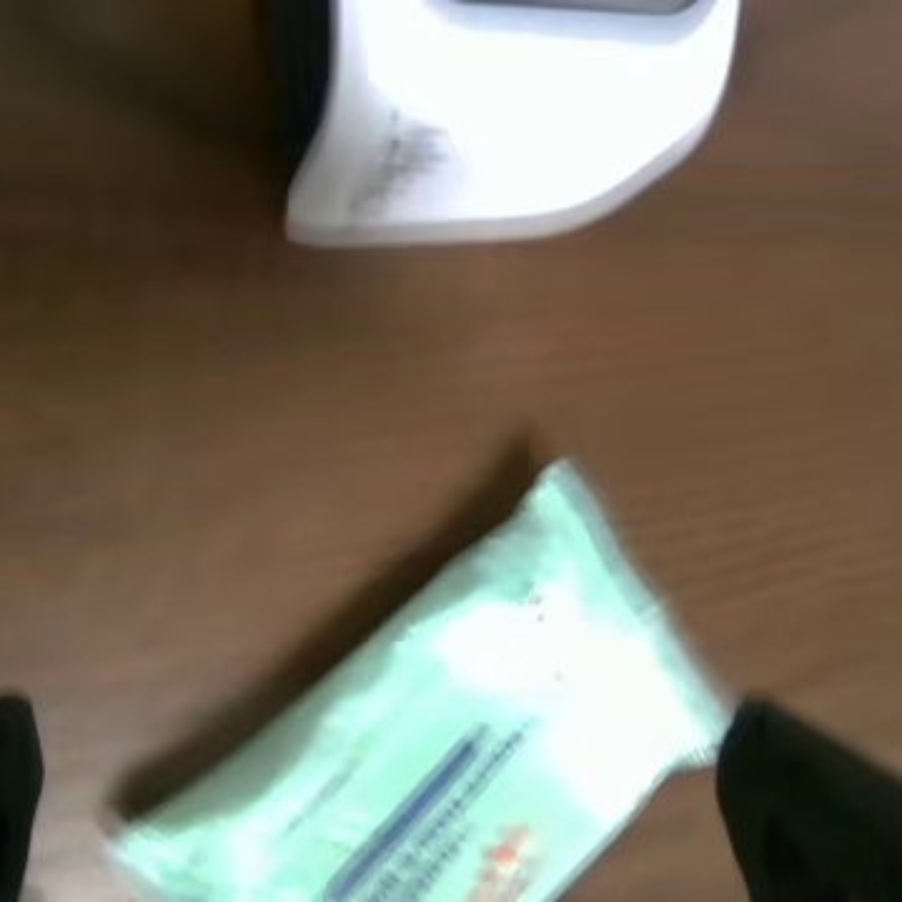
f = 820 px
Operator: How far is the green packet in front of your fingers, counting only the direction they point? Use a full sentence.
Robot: Measured along the approach axis, the fingertips are short of the green packet by 61 millimetres.
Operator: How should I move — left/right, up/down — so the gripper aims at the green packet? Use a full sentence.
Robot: The end effector points straight at the green packet after shifting 23 millimetres right and 65 millimetres down.
